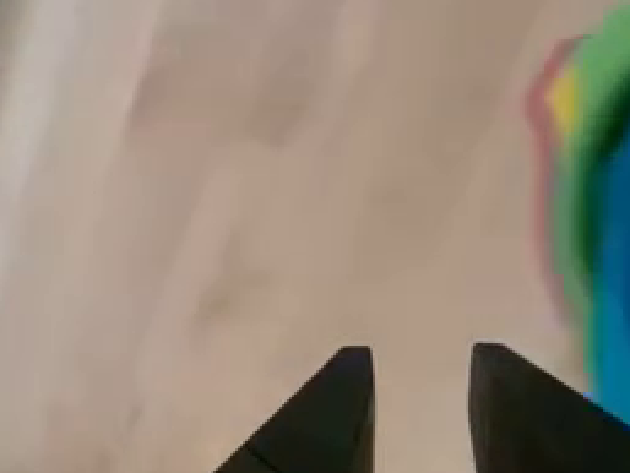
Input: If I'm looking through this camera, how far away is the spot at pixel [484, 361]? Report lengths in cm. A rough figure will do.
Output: 10 centimetres
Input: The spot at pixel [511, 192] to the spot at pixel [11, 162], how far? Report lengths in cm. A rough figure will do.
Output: 24 centimetres
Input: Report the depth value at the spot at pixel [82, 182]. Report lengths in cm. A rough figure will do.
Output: 32 centimetres
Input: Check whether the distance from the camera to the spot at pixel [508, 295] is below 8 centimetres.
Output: no
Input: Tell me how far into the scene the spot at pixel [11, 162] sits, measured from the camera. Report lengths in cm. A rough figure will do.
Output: 35 centimetres
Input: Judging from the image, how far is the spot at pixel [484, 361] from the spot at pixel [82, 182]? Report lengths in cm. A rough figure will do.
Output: 25 centimetres
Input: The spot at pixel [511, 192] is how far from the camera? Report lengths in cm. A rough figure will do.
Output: 21 centimetres
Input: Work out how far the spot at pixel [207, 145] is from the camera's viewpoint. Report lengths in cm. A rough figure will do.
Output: 28 centimetres
